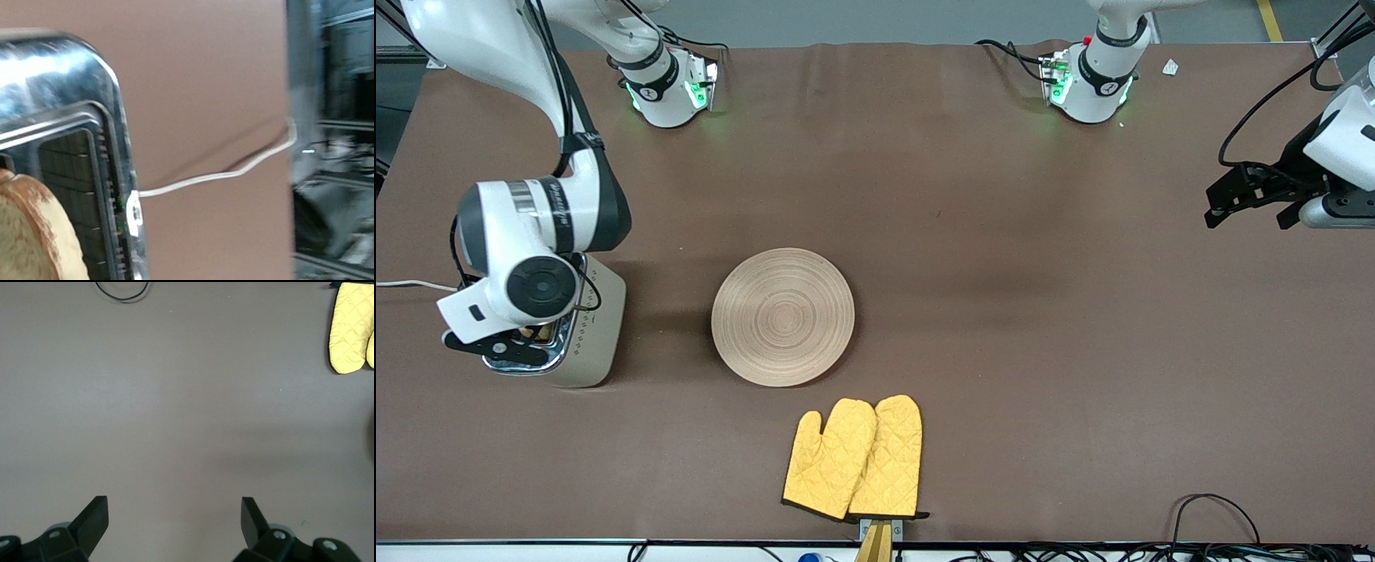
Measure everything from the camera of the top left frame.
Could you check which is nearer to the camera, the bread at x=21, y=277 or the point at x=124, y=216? bread at x=21, y=277
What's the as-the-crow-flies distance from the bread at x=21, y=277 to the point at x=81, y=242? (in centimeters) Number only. 8.7
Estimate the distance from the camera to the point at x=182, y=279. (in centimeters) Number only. 60.8
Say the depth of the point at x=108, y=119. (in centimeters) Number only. 25.6
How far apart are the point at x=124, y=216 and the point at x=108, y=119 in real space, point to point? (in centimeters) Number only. 6.4
